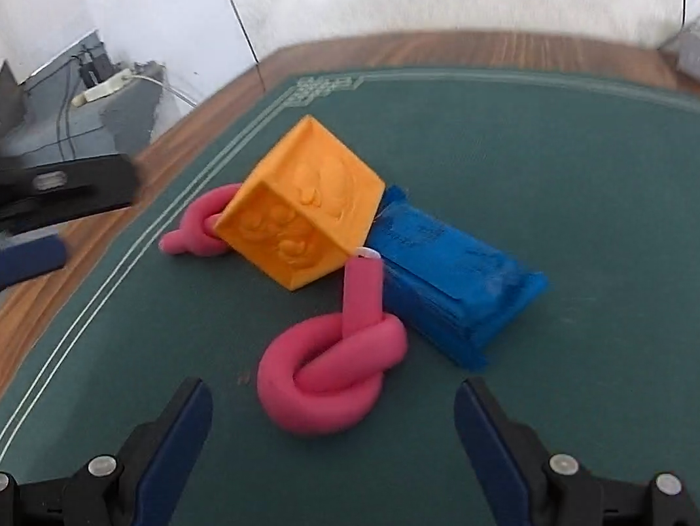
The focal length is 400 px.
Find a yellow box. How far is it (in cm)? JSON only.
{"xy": [301, 213], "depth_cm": 16.6}
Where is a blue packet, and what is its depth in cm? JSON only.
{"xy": [458, 289], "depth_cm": 15.5}
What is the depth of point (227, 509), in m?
0.14
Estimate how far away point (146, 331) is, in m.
0.22
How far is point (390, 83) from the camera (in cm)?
37.4
